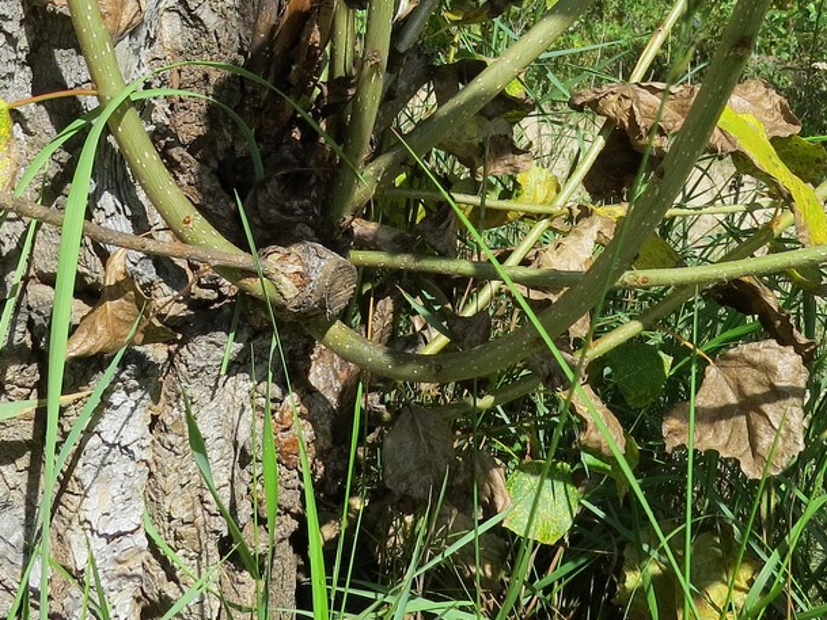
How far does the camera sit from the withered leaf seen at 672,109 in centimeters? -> 55.4
